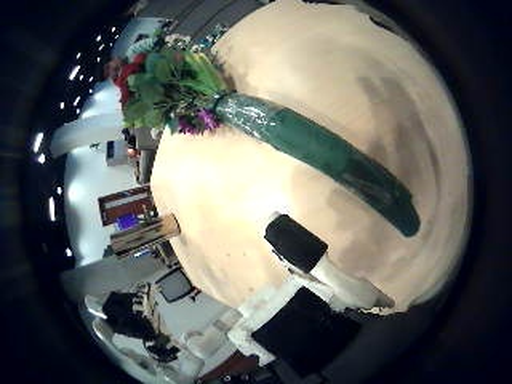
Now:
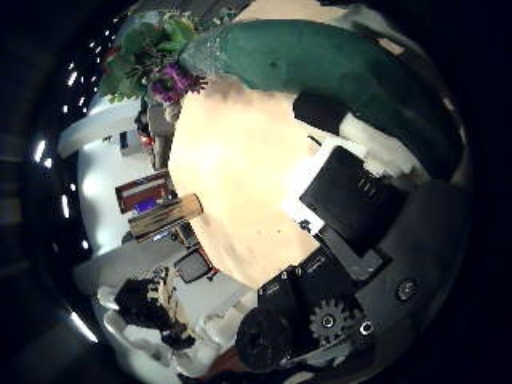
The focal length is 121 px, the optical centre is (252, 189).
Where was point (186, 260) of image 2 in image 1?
[168, 278]
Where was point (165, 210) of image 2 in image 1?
[148, 228]
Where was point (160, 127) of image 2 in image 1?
[146, 141]
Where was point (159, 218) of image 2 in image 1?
[141, 235]
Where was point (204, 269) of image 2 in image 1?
[186, 288]
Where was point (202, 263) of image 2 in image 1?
[184, 282]
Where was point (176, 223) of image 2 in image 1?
[157, 241]
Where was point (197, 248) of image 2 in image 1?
[178, 267]
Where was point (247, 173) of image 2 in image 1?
[217, 202]
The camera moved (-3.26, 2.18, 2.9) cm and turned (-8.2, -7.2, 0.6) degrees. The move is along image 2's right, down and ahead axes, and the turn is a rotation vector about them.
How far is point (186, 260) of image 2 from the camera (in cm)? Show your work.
In image 1: (168, 278)
Lens distortion: too large to triangulate
Depth by eye ~ 164.4 cm
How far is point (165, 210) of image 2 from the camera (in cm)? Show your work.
In image 1: (148, 228)
Lens distortion: too large to triangulate
Depth by eye ~ 37.4 cm
